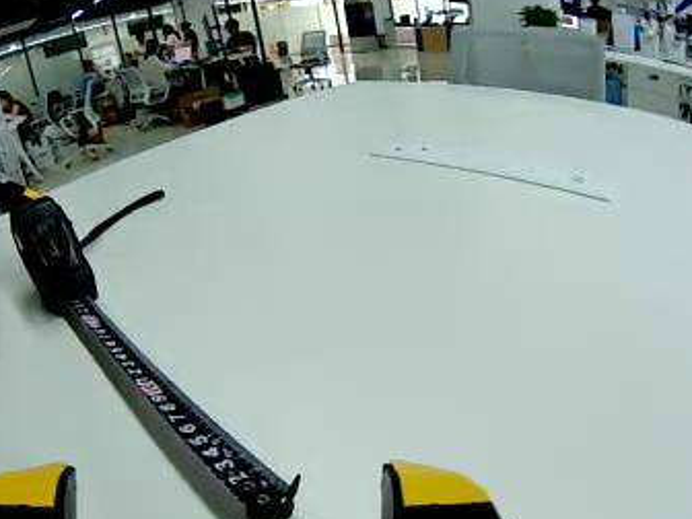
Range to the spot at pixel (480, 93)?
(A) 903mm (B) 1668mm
A
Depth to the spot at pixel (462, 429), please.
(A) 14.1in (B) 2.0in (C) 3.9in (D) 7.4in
D
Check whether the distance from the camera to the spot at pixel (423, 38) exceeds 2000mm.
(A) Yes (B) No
A
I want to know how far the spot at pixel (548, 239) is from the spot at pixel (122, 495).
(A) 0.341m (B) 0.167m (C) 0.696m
A
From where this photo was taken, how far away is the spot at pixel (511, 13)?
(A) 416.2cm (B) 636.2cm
A
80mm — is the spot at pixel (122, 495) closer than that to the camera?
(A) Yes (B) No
B
